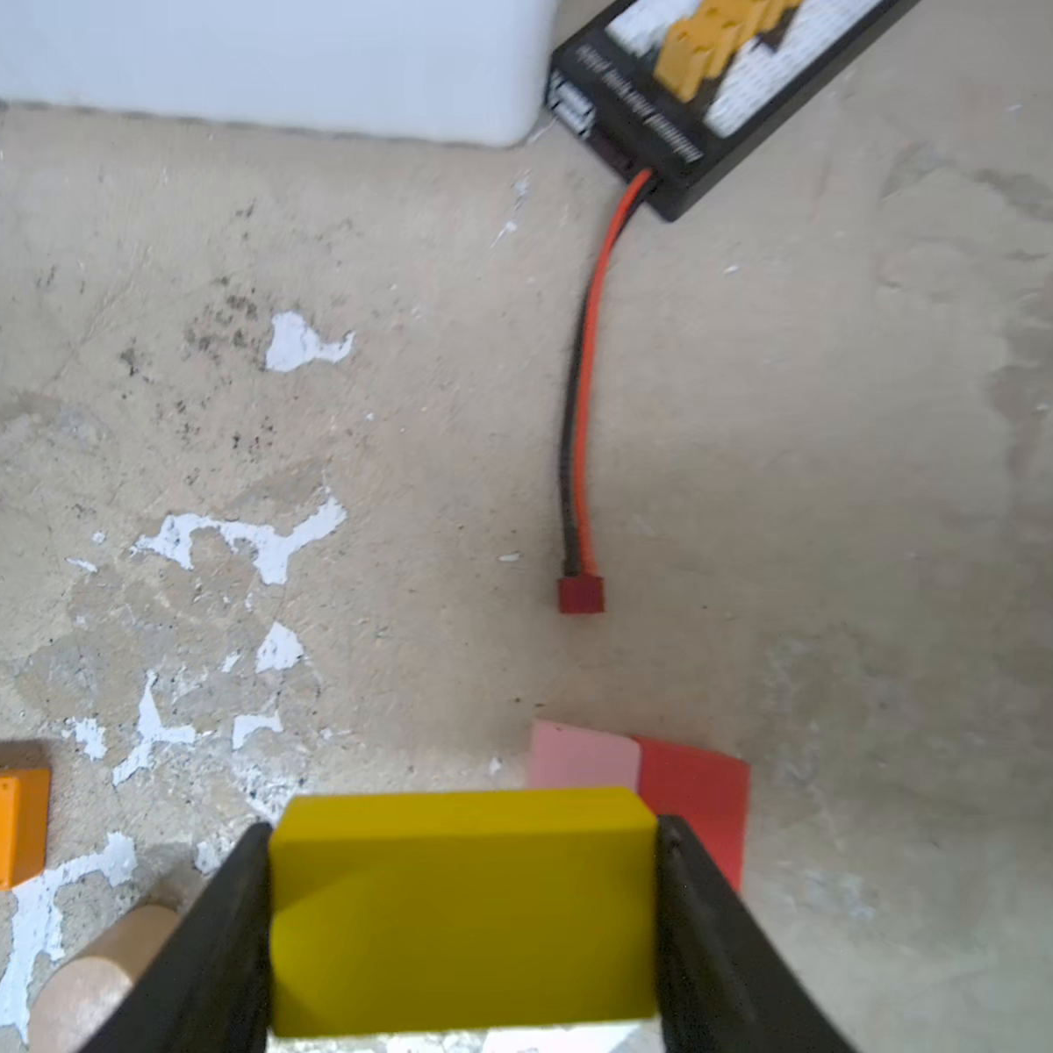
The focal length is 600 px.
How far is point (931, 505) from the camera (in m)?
0.19
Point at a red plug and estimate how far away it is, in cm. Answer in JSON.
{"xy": [580, 590], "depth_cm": 18.0}
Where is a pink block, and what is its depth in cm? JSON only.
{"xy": [574, 755], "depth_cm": 16.5}
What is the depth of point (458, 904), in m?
0.08
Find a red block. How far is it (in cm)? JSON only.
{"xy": [691, 780], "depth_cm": 16.3}
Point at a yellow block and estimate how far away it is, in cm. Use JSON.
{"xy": [457, 908], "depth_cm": 8.4}
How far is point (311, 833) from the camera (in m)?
0.09
